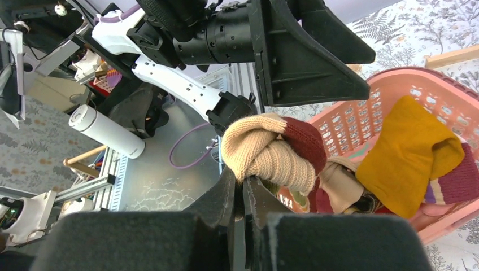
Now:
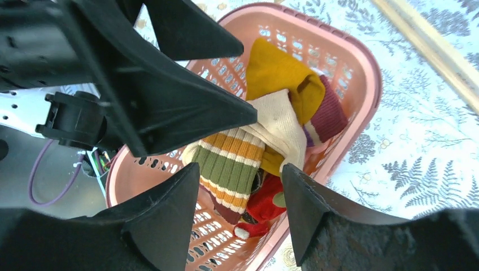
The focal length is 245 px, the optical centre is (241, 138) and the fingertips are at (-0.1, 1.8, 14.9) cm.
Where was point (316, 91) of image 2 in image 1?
[454, 154]
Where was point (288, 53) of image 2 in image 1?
[433, 115]
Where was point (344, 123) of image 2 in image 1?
[476, 194]
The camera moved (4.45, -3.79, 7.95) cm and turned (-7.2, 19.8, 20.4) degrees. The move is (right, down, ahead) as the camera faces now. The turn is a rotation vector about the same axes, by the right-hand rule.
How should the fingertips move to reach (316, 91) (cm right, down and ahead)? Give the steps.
Same point in image 1: (454, 154)
Lens distortion: small
With the camera's turn undone = (454, 154) rotated by (7.2, -19.8, -20.4) degrees = (328, 75)
Shift in y = 75 − 91 = -16 px
Pixels from centre = 75 − 138 = -63 px
Depth = (focal length × move down − pixels from centre × move ahead) ÷ shift = (245 × (-3.79) − (-63) × 7.95) ÷ (-16) = (-928.55 − (-500.85)) ÷ (-16) = -427.7 ÷ (-16) = 26.7 cm
Right of the camera = (x − centre x) × depth ÷ focal length = (316 − 241) × 26.7 ÷ 245 = 8.2 cm
Down from the camera = (y − centre y) × depth ÷ focal length = (91 − 138) × 26.7 ÷ 245 = -5.1 cm
From the fingertips = (right, down, depth) − fingertips = (8.2, -5.1, 26.7) − (-0.1, 1.8, 14.9) = (8.3, -6.9, 11.8) cm
Would the fingertips close on that exact spot? no
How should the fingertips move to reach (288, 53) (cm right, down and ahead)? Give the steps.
Same point in image 1: (433, 115)
Lens distortion: small, but the point shifts too little to triangulate reliably
Depth by eye ≈ 30.7 cm
Right of the camera = (x − centre x) × depth ÷ focal length = (288 − 241) × 30.7 ÷ 245 = 5.9 cm
Down from the camera = (y − centre y) × depth ÷ focal length = (53 − 138) × 30.7 ÷ 245 = -10.7 cm
From the fingertips = (right, down, depth) − fingertips = (5.9, -10.7, 30.7) − (-0.1, 1.8, 14.9) = (6.0, -12.5, 15.8) cm
Would the fingertips close on that exact spot? no
